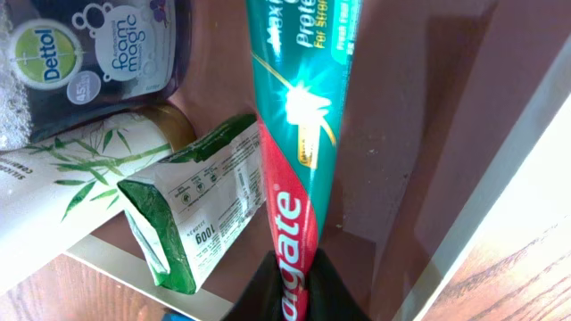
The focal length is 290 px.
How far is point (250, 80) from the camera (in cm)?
16.6
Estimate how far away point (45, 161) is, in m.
0.125
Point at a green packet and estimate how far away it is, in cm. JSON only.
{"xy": [194, 195], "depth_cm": 11.8}
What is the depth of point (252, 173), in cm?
15.6
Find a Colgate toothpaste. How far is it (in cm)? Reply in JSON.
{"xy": [304, 142], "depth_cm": 6.4}
